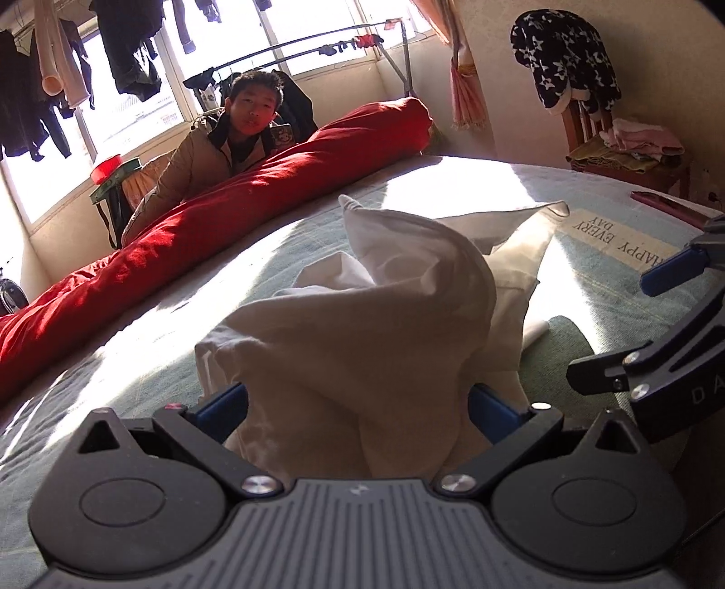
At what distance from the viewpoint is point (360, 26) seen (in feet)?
5.227

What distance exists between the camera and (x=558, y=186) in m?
0.431

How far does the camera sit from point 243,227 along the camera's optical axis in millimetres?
700

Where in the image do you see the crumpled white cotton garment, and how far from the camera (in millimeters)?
[362,325], 156 millimeters

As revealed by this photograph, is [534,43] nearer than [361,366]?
No

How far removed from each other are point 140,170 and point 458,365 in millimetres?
1855

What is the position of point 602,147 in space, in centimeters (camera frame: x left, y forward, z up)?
(-78.0, 78.7, 50.6)

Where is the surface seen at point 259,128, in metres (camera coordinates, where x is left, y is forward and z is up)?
(0.319, 0.952, 0.568)

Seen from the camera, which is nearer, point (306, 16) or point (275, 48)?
point (275, 48)

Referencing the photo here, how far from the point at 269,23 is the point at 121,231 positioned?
6.135 feet

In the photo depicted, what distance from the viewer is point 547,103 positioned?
850 millimetres

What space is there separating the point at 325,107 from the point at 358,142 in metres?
1.838

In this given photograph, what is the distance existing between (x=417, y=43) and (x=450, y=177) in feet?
6.179

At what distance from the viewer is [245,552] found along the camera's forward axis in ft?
0.137

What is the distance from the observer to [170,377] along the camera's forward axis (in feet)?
1.122

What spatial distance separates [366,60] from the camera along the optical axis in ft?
7.263

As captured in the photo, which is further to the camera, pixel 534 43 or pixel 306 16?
pixel 306 16

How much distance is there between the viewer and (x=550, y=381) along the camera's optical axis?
19.2 centimetres
